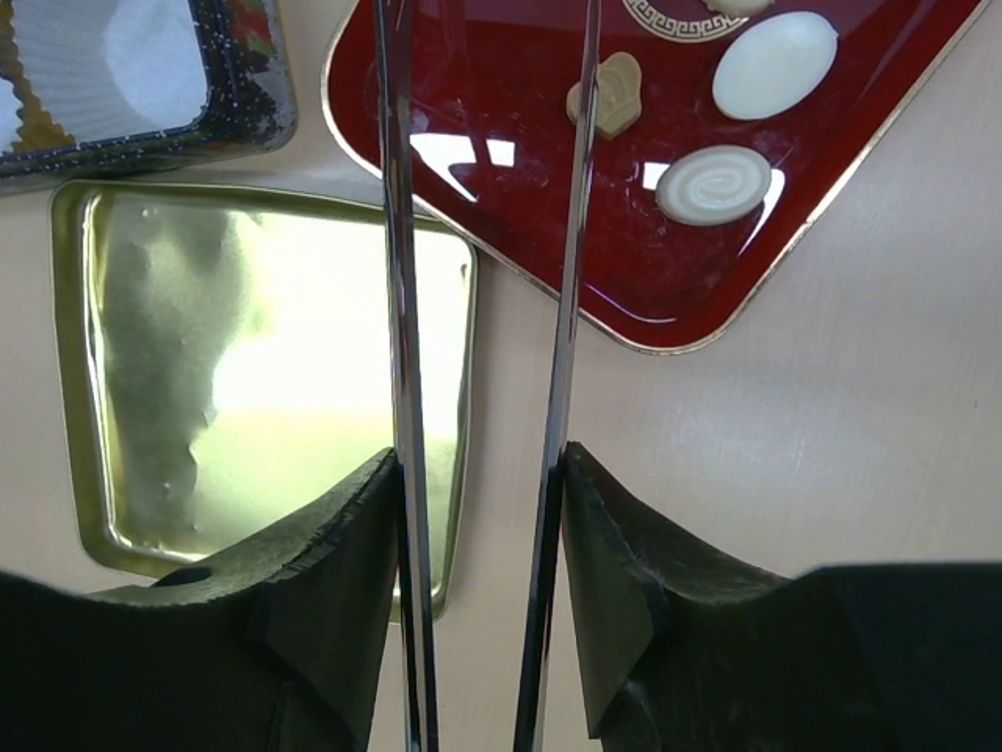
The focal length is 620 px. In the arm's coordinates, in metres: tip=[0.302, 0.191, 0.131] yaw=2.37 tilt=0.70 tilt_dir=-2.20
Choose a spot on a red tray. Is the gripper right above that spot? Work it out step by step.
Red tray: at (501, 110)
Going straight down, the gripper lands at: (523, 380)
Offset right in the image ≈ -0.006 m
Offset up in the image ≈ 0.100 m
Image right, in the arm's axes = (cos(yaw), sin(yaw)) = (cos(2.37), sin(2.37)) = (-0.717, 0.697)
Image up, in the arm's axes = (-sin(yaw), cos(yaw)) = (-0.697, -0.717)
Move = offset right * image right + offset up * image up = -0.006 * (-0.717, 0.697) + 0.100 * (-0.697, -0.717) = (-0.065, -0.076) m
Target = tip + move = (0.302, 0.191) + (-0.065, -0.076) = (0.237, 0.115) m
Length of the move = sqrt((-0.065)^2 + (-0.076)^2) = 0.100 m
Lined up (within 0.02 m)? 0.100 >= 0.02, so no
